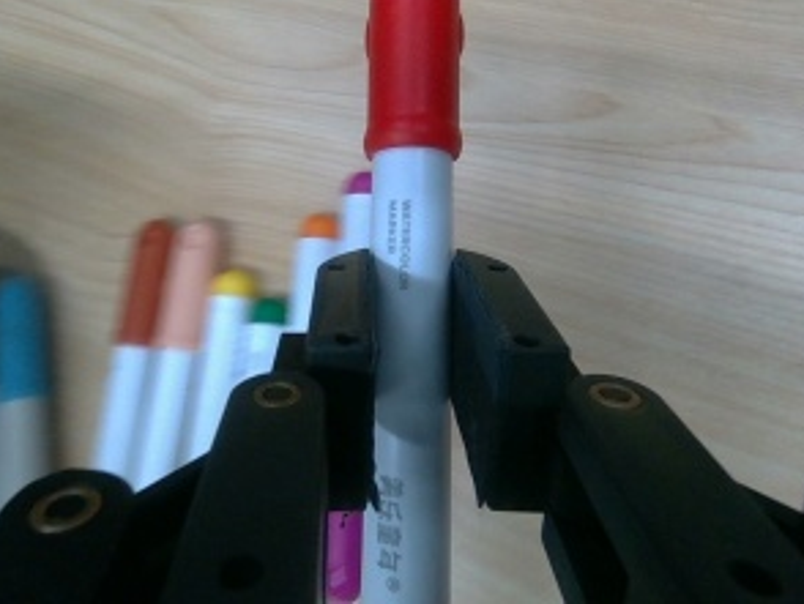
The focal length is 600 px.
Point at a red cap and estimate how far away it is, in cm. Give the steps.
Pixel: (414, 15)
Edge pixels: (370, 53), (458, 53)
Size in the image = 458 - 370 = 88 px
Real size: about 1.5 cm
Depth = focal length * real size / size in the image = 600 * 1.5 / 88 = 10.2 cm
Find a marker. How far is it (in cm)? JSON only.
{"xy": [154, 241], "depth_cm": 21.6}
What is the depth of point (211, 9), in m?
0.248
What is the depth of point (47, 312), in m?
0.240
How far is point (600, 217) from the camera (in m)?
0.191
